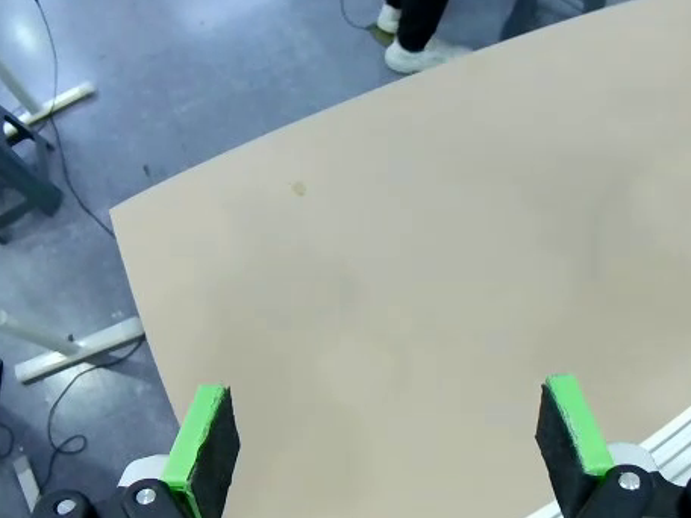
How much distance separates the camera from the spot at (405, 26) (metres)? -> 1.66 metres.
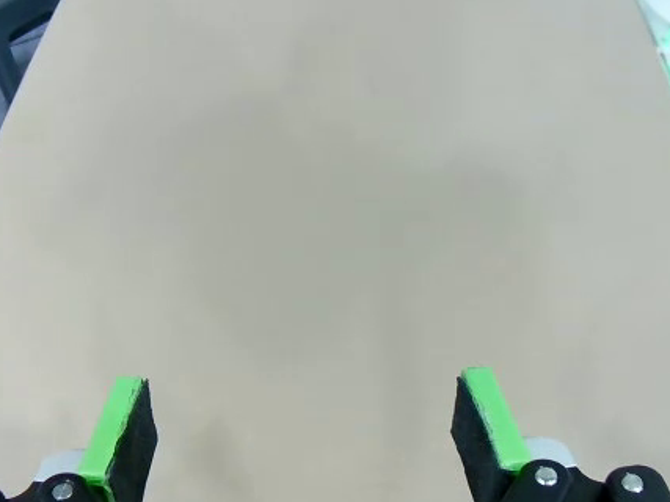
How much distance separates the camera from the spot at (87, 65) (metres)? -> 0.44 metres.
